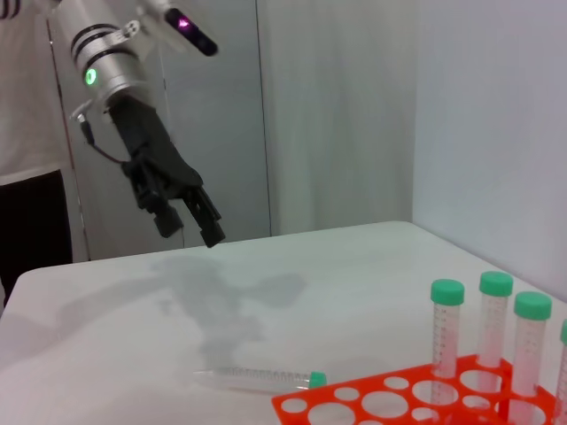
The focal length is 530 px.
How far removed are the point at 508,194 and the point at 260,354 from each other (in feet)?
1.290

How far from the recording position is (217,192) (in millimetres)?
1696

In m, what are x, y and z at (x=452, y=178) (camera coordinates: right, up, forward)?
(0.248, 0.054, 0.822)

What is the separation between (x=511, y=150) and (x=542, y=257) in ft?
0.455

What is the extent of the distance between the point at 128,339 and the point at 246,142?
114.2cm

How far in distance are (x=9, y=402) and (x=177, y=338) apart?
16.4cm

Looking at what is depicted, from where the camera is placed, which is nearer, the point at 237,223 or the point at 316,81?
the point at 316,81

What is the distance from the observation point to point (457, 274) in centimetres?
72.3

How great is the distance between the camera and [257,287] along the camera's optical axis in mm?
693

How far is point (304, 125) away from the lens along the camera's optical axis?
1.393 metres

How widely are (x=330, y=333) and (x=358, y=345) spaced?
0.122 feet

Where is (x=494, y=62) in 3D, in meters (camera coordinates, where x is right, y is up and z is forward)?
(0.264, 0.195, 0.697)

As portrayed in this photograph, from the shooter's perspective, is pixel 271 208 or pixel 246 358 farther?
pixel 271 208

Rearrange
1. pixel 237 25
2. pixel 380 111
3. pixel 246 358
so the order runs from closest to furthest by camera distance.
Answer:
pixel 246 358
pixel 380 111
pixel 237 25

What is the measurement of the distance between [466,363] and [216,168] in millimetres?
1362

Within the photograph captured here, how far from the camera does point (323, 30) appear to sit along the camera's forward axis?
1.214m

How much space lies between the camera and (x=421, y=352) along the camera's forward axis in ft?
1.747

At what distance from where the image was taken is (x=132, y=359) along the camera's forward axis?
0.536 meters

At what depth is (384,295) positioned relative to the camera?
663 millimetres

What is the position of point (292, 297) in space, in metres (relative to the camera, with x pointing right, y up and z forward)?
(0.004, -0.103, 0.663)

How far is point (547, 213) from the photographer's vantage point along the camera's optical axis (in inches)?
25.36

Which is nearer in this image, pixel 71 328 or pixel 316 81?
pixel 71 328

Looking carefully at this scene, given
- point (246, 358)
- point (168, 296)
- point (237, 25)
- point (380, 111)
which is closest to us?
point (246, 358)
